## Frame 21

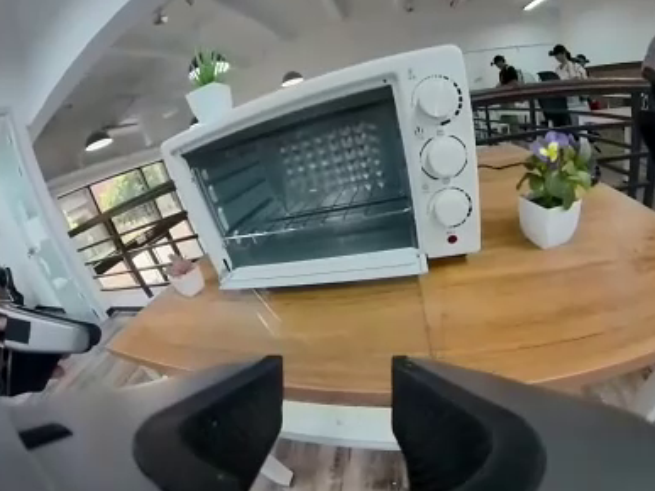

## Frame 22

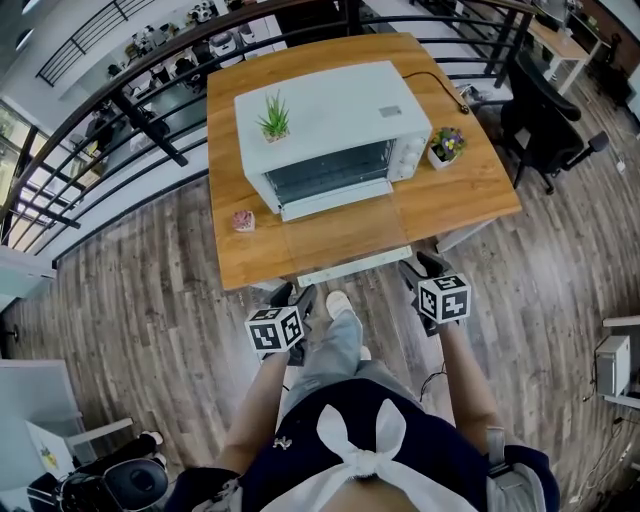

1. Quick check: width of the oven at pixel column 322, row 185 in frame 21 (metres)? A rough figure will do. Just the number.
0.26
